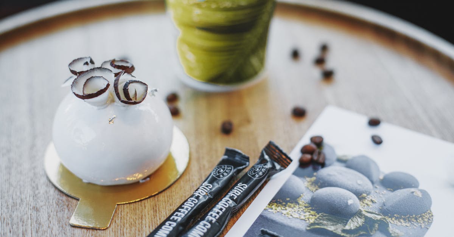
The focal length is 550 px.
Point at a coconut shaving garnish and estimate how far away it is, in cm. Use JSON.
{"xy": [102, 81], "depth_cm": 30.3}
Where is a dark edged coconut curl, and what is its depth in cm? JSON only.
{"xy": [93, 86], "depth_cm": 30.2}
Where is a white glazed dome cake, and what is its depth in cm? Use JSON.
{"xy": [111, 125], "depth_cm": 31.0}
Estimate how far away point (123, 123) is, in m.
0.312
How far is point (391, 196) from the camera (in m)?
0.339
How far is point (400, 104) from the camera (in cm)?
42.2
